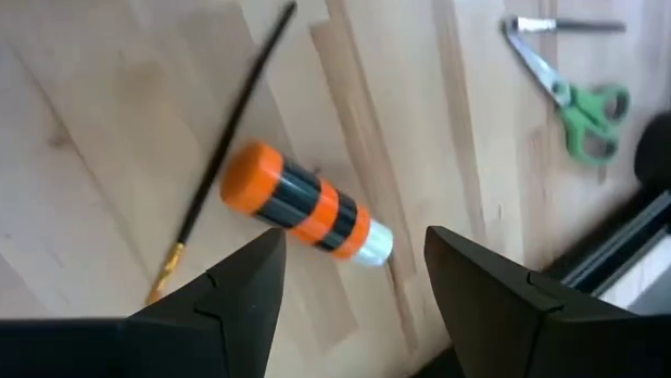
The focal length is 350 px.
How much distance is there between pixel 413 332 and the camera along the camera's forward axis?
0.942 feet

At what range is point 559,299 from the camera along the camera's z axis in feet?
0.21

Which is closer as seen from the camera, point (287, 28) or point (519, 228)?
point (287, 28)

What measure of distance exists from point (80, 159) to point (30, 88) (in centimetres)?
3.1

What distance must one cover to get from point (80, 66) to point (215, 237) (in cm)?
9.7

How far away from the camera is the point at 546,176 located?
1.036 feet

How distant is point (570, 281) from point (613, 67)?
8.12 inches

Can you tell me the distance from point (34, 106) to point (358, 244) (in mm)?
157

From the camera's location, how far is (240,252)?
8.6 cm

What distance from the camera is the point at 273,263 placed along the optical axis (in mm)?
89

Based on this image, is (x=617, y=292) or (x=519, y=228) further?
(x=617, y=292)

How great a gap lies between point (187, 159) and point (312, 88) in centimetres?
7.4

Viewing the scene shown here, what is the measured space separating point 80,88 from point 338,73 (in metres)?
0.12

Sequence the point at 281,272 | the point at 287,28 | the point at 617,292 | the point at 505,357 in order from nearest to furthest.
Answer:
the point at 505,357
the point at 281,272
the point at 287,28
the point at 617,292

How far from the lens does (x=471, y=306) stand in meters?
0.08

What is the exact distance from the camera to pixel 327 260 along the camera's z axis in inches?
8.97

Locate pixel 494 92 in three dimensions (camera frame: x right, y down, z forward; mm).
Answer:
(115, -70, 256)

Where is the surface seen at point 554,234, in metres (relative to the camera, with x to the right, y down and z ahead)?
(0.214, 0.044, 0.348)

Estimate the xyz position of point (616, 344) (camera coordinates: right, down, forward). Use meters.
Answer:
(0.036, 0.020, 0.046)

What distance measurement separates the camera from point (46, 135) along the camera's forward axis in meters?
0.14

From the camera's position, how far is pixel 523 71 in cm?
26.5

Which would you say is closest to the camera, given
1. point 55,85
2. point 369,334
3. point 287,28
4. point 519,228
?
point 55,85

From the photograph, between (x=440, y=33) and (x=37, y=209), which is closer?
(x=37, y=209)
